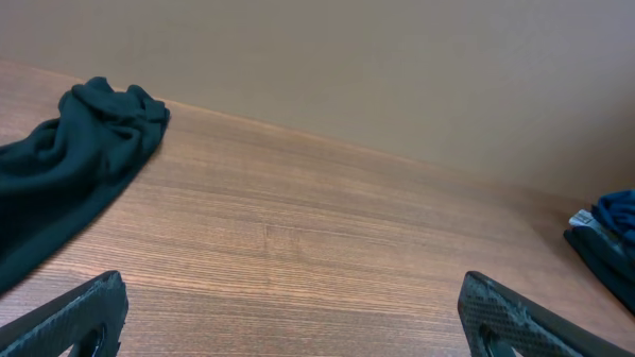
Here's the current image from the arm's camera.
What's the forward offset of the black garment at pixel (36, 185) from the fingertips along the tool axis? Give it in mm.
About 169 mm along the axis.
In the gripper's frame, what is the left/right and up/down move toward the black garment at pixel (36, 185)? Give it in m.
It's 0.208 m left and 0.062 m down.
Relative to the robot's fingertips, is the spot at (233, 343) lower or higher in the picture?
The spot at (233, 343) is lower in the picture.
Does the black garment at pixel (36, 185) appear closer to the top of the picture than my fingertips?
Yes.
